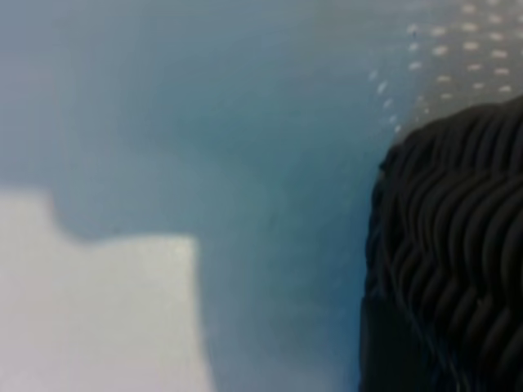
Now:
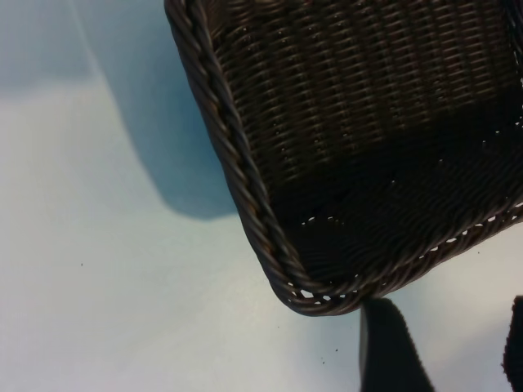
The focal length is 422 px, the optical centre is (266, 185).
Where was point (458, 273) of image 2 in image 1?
out of view
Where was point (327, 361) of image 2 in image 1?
out of view
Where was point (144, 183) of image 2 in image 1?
out of view
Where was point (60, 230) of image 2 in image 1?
out of view
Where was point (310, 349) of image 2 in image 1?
out of view
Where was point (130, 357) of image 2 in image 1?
out of view
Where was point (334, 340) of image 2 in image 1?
out of view
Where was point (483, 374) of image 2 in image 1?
out of view
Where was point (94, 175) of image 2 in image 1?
out of view
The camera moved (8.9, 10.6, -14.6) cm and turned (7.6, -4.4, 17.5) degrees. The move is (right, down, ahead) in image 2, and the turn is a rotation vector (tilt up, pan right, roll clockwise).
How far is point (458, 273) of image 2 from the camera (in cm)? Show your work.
Match in image 1: out of view, so can't triangulate
Estimated depth ≈ 26.3 cm
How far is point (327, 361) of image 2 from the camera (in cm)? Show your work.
Match in image 1: out of view, so can't triangulate
Estimated depth ≈ 24.4 cm
